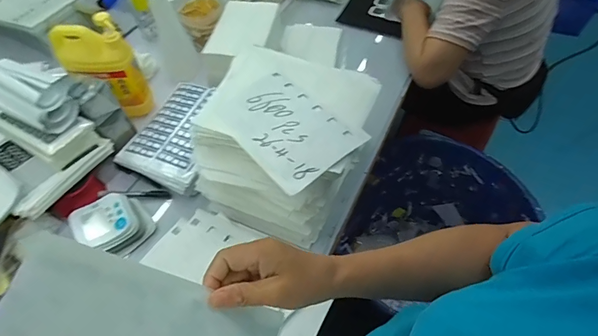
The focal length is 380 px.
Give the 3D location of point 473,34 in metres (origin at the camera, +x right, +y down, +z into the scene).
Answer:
(0.414, -0.316, 0.895)

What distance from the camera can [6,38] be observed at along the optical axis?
1017mm

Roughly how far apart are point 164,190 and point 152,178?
0.03 m

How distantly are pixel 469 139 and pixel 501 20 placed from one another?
45.1 cm

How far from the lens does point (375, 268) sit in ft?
1.19

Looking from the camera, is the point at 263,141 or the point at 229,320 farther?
the point at 263,141

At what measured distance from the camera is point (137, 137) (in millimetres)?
788

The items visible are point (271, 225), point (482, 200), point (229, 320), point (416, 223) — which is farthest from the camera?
point (416, 223)

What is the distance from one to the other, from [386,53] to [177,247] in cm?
80.5

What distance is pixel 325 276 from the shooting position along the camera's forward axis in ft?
1.17

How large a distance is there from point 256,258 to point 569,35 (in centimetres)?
154.4

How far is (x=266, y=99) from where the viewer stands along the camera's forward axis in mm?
655

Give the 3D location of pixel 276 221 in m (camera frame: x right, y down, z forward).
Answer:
(-0.039, 0.093, 0.657)

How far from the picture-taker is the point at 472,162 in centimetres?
106.2

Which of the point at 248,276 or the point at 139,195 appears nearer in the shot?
the point at 248,276

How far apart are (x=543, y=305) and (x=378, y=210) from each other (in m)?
1.02

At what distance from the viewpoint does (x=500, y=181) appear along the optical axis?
40.89 inches

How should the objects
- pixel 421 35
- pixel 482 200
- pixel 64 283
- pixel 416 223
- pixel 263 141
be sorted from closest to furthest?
pixel 64 283 < pixel 263 141 < pixel 421 35 < pixel 482 200 < pixel 416 223

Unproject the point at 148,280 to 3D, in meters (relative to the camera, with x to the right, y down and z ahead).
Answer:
(-0.122, 0.092, 0.306)

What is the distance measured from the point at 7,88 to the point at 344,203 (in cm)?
63.8

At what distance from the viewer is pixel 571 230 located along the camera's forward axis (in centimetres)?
31.8

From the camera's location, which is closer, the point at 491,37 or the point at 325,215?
the point at 325,215

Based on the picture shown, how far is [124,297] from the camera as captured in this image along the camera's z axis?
0.954 ft
